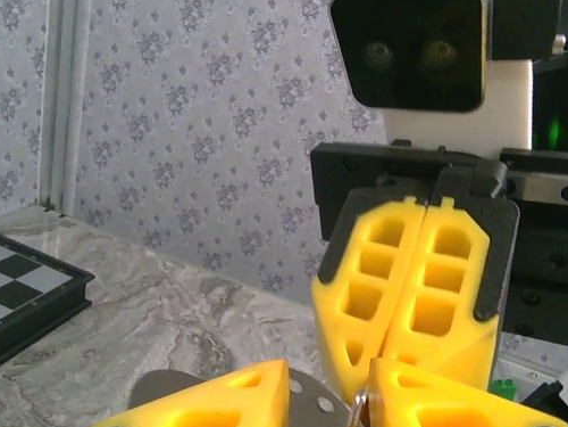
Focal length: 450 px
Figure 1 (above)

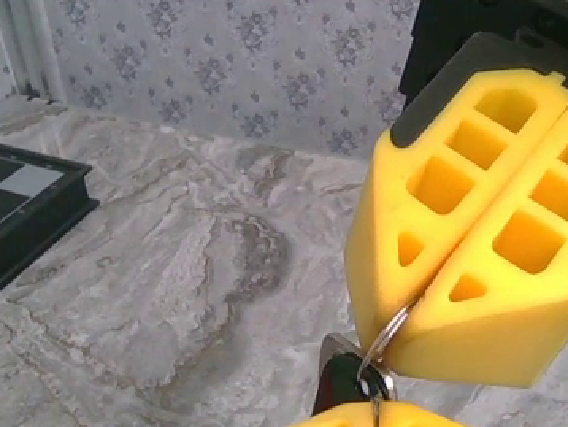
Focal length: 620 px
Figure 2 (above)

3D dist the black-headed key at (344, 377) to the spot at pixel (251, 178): 22.0 in
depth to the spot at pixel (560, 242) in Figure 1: 5.6 in
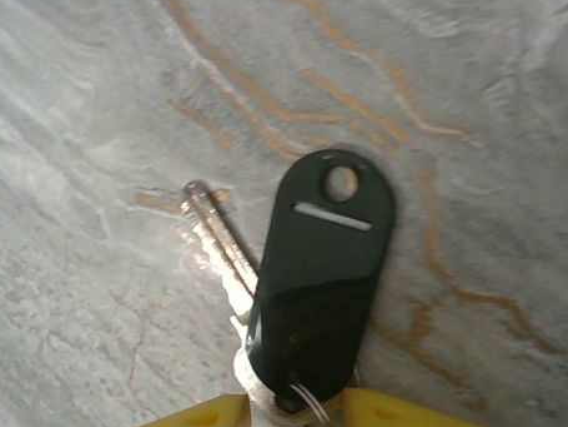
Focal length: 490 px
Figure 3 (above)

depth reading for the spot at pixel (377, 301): 3.5 in
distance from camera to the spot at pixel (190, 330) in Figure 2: 19.4 in
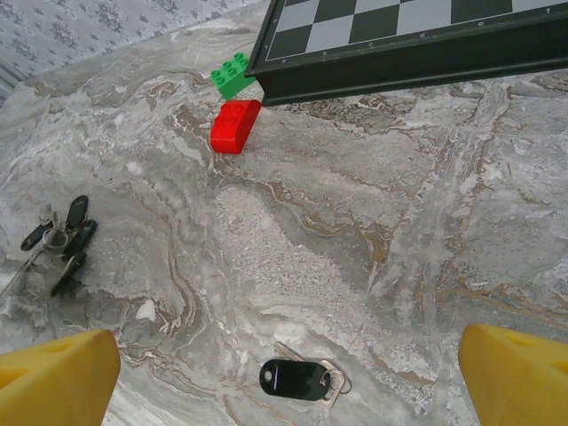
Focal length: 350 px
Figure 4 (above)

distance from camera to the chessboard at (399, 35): 10.9 in
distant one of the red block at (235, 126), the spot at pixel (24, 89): The spot at pixel (24, 89)
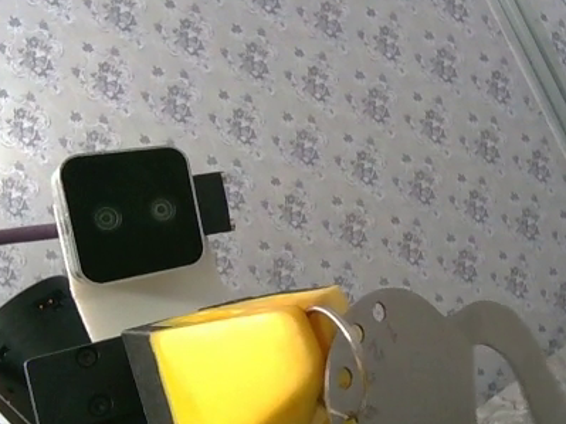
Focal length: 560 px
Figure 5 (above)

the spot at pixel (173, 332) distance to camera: 4.7 in
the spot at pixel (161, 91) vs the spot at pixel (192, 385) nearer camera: The spot at pixel (192, 385)
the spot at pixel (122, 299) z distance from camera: 7.3 in
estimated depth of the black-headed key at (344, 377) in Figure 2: 4.4 in
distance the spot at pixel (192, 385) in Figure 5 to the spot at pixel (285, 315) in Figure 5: 1.0 in
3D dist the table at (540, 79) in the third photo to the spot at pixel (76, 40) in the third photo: 3.6 in
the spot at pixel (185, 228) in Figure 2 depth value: 23.6 in
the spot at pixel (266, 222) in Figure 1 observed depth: 29.7 in
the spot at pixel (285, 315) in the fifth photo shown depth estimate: 4.2 in
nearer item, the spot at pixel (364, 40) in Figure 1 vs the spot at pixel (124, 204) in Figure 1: The spot at pixel (364, 40) in Figure 1
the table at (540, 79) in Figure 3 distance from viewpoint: 2.9 in
